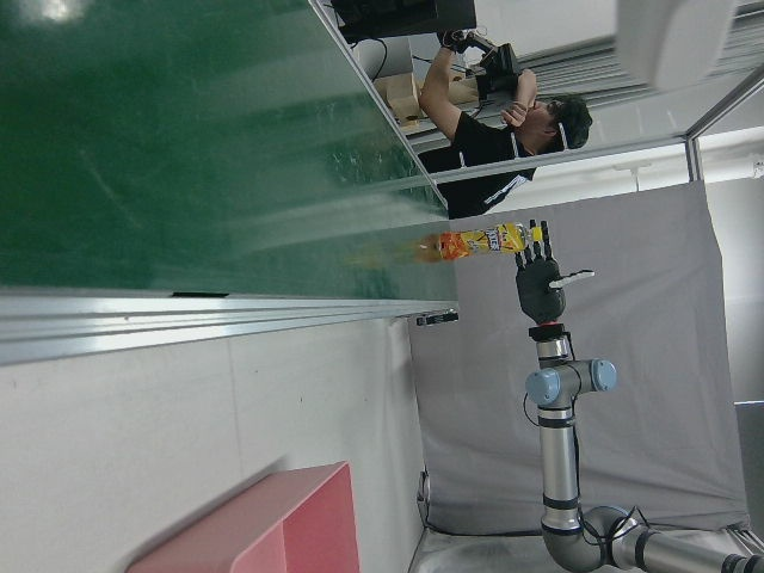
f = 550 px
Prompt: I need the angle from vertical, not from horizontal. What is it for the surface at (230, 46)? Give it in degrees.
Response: 90°

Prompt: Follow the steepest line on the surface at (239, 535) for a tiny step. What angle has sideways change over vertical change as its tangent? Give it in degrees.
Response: 5°

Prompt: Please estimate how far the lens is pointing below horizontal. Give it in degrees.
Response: 12°

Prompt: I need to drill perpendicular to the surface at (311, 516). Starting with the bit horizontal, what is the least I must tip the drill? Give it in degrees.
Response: 3°

